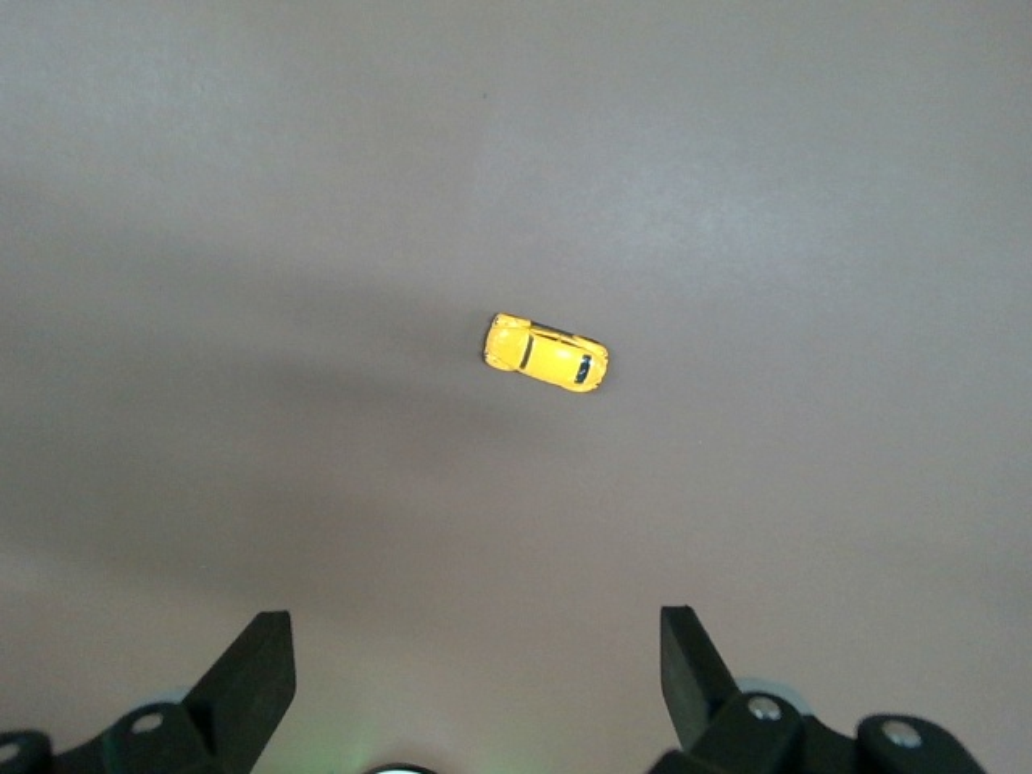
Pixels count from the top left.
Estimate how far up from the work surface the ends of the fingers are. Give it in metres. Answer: The drop is 0.405 m.
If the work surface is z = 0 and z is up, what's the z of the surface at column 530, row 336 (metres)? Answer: It's 0.041 m up.
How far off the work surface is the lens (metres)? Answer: It's 0.552 m up.
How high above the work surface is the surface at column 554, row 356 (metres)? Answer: It's 0.043 m up.
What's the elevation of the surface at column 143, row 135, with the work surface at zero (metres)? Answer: It's 0.000 m up.
